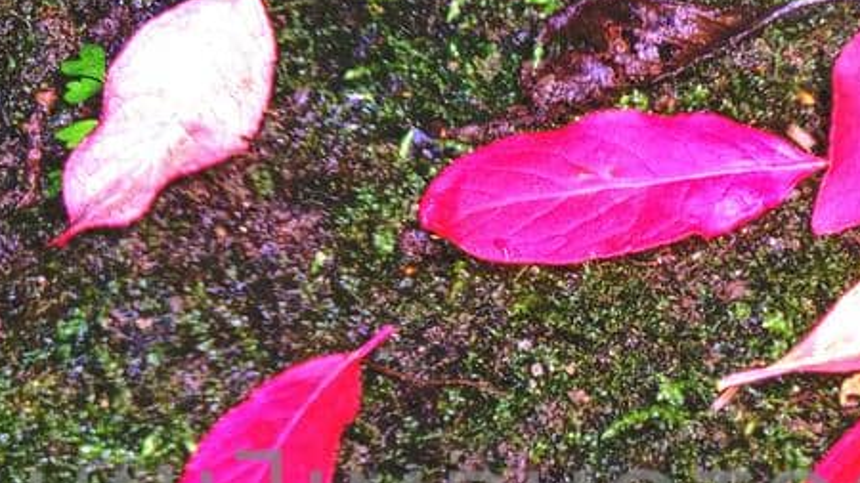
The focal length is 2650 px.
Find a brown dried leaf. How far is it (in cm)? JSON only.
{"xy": [620, 46], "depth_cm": 35.2}
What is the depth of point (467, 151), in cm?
34.2
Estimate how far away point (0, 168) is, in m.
0.349
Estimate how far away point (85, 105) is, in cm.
35.0
